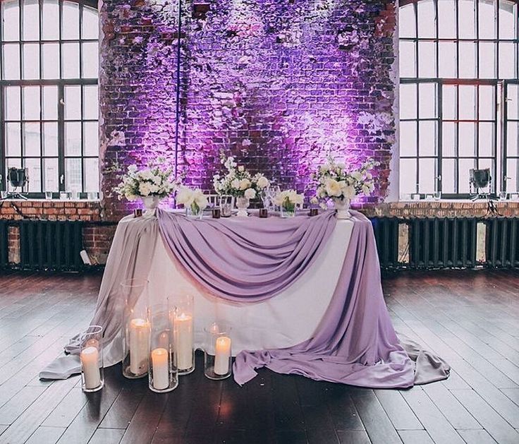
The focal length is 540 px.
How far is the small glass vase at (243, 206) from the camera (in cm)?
414.5
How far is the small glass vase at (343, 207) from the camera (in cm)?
378.7
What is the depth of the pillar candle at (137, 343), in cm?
331.2
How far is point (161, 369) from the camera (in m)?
3.10
